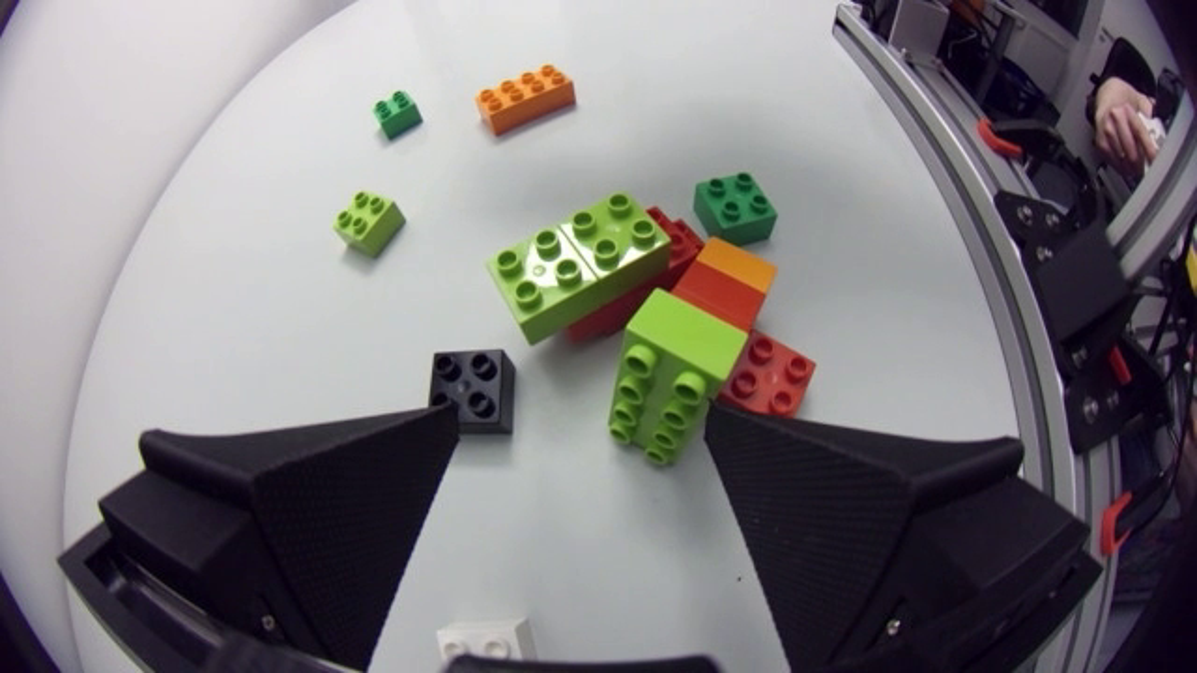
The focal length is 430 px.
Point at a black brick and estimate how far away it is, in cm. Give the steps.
Position in the image: (474, 389)
Opposite edges: (470, 433), (474, 350)
Size in the image = √((474 - 470)² + (433 - 350)²) = 83 px
Physical size ≈ 3.3 cm
Distance from the camera = focal length · physical size / size in the image = 430 · 3.3 / 83 = 17.1 cm
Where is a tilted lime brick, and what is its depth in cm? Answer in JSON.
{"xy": [666, 374], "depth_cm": 11.9}
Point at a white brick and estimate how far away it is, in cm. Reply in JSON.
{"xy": [489, 642], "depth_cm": 11.1}
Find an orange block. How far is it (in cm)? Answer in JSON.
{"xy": [728, 281], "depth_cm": 15.4}
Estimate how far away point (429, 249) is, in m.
0.226
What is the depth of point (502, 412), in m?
0.160
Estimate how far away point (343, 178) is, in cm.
27.5
